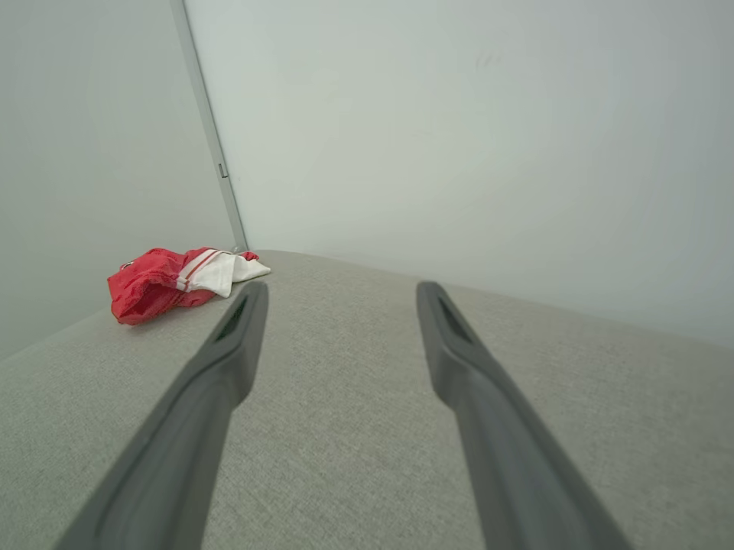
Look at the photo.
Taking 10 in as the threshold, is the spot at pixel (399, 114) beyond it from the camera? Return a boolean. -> true
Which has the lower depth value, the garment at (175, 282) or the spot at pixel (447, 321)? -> The spot at pixel (447, 321), by the look of it.
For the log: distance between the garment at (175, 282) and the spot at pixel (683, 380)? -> It comes to 49.0 cm.
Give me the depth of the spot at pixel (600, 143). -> It's about 46.8 cm away.
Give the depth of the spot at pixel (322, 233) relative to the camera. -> Depth: 82.3 cm.
